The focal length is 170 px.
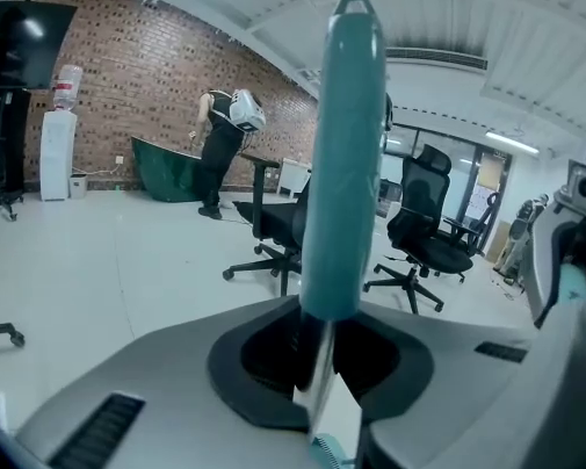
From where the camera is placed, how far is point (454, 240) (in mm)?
1021

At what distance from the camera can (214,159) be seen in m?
1.753

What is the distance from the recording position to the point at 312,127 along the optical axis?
380.2cm

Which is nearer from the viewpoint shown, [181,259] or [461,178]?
[181,259]

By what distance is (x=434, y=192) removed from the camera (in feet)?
3.603

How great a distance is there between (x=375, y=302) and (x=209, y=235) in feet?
4.615

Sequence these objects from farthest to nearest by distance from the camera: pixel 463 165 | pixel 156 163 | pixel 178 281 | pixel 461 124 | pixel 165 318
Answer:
pixel 463 165 → pixel 461 124 → pixel 156 163 → pixel 178 281 → pixel 165 318

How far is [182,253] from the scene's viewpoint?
1137 mm

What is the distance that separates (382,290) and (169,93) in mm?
3182

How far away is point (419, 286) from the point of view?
3.688ft

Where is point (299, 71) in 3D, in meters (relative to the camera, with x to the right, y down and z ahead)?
(0.050, -3.164, 2.572)

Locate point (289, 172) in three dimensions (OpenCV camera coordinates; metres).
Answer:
(-0.091, -1.339, 3.643)

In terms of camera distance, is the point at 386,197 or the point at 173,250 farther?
the point at 386,197

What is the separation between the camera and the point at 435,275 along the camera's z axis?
163.4 centimetres

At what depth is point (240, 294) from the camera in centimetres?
96.8

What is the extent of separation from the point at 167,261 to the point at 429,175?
1.962 m

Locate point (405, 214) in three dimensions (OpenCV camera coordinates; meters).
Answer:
(0.687, -0.111, 0.941)

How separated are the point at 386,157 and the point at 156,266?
5.062 metres

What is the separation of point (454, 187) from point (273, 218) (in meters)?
4.763

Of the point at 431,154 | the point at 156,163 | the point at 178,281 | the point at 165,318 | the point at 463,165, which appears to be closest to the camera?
the point at 165,318

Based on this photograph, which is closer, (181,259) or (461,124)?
(181,259)

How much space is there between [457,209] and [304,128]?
14.104ft

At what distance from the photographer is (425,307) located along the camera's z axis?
3.645ft
